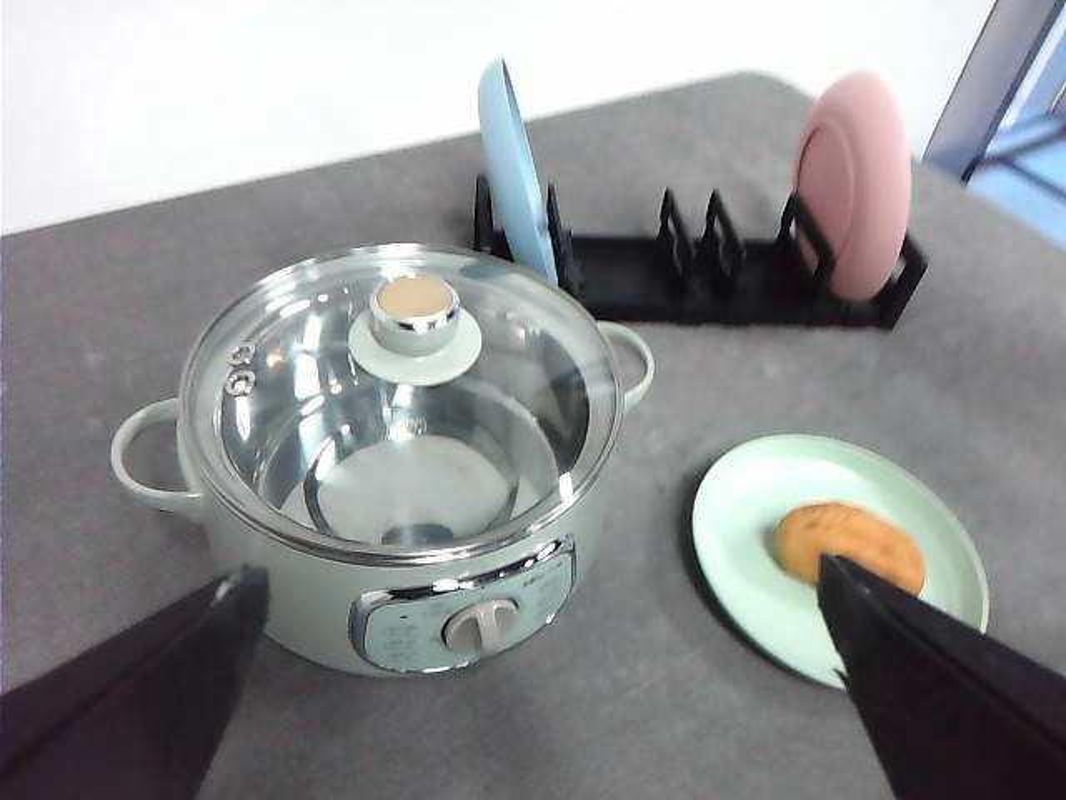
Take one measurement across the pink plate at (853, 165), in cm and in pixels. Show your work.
Actual size ≈ 19.3 cm
Edges: (852, 74), (852, 300)
Size in pixels = 300 - 74 = 226 px
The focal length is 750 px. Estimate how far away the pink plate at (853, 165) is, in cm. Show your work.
Depth = focal length · actual size / size in pixels = 750 · 19.3 / 226 = 64.0 cm
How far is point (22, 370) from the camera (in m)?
0.587
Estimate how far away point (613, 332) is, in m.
0.507
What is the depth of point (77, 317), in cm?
63.4
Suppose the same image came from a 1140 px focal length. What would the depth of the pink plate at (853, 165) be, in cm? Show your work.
Depth = focal length · actual size / size in pixels = 1140 · 19.3 / 226 = 97.4 cm
